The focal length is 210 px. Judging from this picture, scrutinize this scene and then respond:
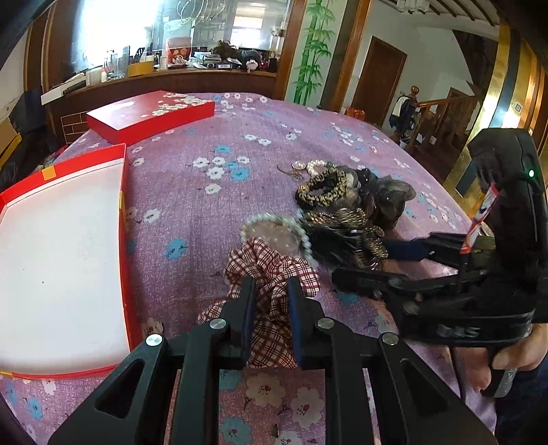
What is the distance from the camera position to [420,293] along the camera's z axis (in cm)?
8.2

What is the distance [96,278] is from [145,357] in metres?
0.116

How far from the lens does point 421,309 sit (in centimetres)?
7.3

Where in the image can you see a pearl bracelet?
(275, 219)

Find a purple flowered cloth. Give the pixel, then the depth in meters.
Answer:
(212, 212), 0.202 meters

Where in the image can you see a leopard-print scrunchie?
[322,188]

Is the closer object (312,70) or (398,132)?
(312,70)

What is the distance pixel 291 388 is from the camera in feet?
0.347

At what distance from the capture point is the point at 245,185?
24.4 centimetres

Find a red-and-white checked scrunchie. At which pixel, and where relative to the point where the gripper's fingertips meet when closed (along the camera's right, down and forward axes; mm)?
[271, 270], offset (0, -9, -2)

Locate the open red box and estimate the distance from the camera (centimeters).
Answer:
(120, 219), 13.7 centimeters

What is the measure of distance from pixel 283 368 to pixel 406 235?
223 mm

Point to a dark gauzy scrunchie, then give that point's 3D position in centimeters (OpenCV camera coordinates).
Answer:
(387,195), at (12.8, -3.7, 20.7)

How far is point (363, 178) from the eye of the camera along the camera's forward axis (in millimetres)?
235

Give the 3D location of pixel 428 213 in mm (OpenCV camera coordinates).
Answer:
(274, -27, 295)

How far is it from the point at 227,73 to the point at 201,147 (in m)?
0.522

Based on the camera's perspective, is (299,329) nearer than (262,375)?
Yes

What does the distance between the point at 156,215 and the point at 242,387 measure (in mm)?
169

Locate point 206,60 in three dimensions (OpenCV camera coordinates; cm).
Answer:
(-24.9, -64.1, 57.8)

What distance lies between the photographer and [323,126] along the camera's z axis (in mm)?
484

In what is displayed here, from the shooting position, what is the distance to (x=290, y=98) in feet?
2.750

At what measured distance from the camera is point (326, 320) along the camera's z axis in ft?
0.259

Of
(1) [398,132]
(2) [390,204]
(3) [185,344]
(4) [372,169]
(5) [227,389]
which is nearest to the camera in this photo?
(3) [185,344]
